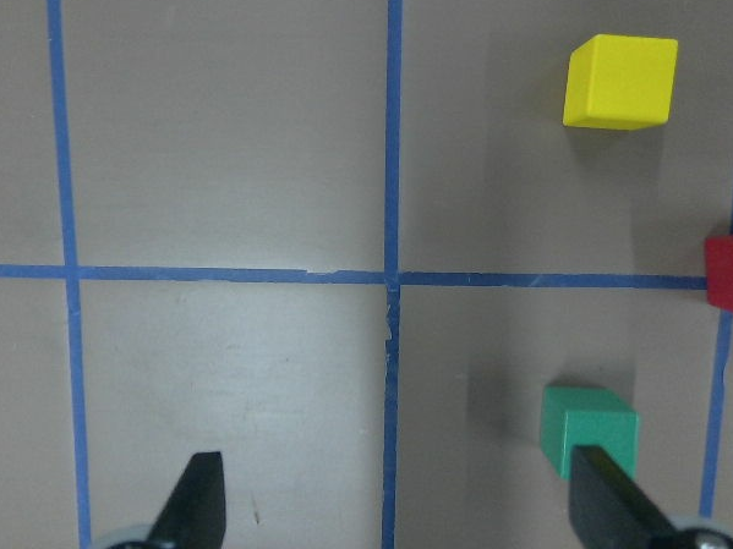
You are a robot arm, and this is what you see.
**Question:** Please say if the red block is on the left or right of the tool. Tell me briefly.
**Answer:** My answer: right.

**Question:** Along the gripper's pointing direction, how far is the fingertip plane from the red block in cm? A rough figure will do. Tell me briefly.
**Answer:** Something like 23 centimetres.

